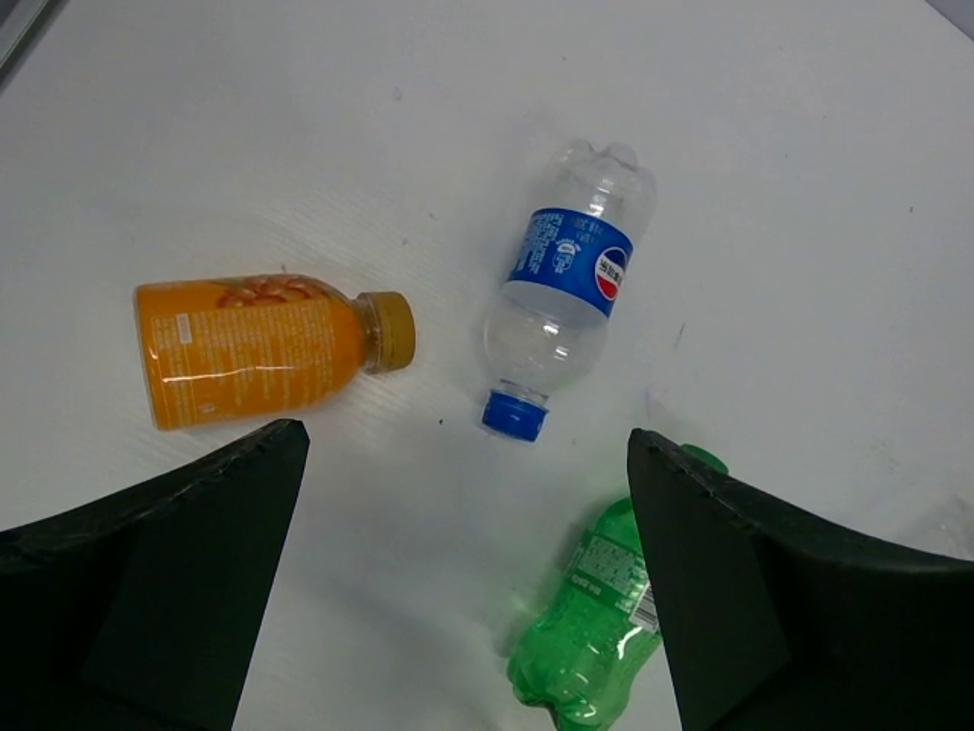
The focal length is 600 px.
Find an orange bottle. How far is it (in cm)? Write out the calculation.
Location: (251, 347)
Edges: (142, 359), (414, 323)
Size in the image = sqrt((414 - 142)**2 + (359 - 323)**2) = 274 px
Actual size ~ 11.5 cm
Distance from the camera = focal length * actual size / size in the image = 600 * 11.5 / 274 = 25.2 cm
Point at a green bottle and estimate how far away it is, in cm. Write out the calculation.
Location: (597, 648)
Edges: (556, 590), (654, 652)
Size in the image = sqrt((654 - 556)**2 + (652 - 590)**2) = 116 px
Actual size ~ 5.6 cm
Distance from the camera = focal length * actual size / size in the image = 600 * 5.6 / 116 = 29.0 cm
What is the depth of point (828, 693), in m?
0.066
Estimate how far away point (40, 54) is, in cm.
28.4
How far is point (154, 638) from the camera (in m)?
0.085
